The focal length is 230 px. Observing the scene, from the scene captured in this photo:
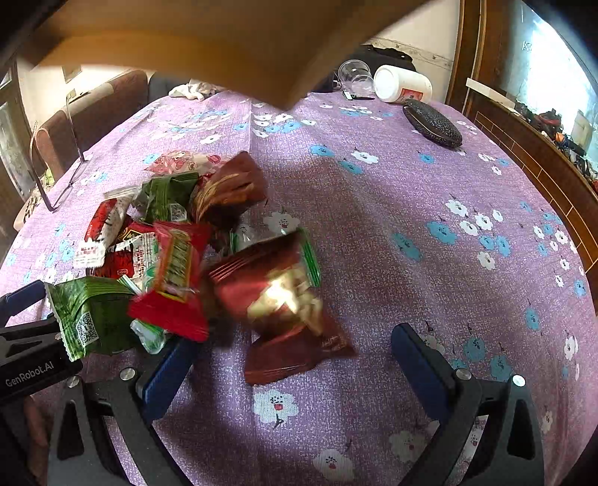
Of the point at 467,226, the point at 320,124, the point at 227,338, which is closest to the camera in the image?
the point at 227,338

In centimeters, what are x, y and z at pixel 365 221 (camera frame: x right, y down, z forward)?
(5.0, -2.6, 15.7)

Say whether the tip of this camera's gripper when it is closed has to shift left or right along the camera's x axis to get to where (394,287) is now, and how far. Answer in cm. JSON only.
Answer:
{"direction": "right", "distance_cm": 5.8}

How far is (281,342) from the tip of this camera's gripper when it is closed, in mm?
39

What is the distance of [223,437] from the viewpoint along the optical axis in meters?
0.08

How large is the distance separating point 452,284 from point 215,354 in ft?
0.50

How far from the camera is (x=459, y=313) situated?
0.12 meters

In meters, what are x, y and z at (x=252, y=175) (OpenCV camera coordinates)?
(-0.027, -0.051, 0.135)

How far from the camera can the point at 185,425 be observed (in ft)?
0.27

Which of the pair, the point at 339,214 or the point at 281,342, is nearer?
the point at 281,342

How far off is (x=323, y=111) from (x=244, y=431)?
15.02 inches

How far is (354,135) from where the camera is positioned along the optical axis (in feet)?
0.80

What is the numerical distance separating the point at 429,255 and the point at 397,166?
0.12m

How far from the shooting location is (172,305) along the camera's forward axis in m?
0.08

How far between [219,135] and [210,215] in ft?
0.59

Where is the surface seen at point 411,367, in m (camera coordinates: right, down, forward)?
(0.050, 0.047, 0.082)

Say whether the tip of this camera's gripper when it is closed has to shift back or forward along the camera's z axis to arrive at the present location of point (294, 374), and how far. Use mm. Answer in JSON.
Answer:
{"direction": "back", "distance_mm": 28}

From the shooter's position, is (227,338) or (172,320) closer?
(172,320)

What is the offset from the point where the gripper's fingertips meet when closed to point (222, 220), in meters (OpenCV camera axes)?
(-0.046, -0.060, 0.007)

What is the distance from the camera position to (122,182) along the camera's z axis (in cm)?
21.0

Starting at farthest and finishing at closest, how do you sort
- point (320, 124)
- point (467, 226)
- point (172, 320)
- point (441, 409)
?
point (320, 124) > point (467, 226) > point (172, 320) > point (441, 409)

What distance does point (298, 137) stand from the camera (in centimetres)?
22.6

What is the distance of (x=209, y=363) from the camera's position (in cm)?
10.3

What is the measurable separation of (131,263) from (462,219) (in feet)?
0.87

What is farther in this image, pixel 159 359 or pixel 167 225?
pixel 167 225

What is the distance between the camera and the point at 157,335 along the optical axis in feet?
0.28

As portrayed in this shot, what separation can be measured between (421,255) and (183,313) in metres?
0.15
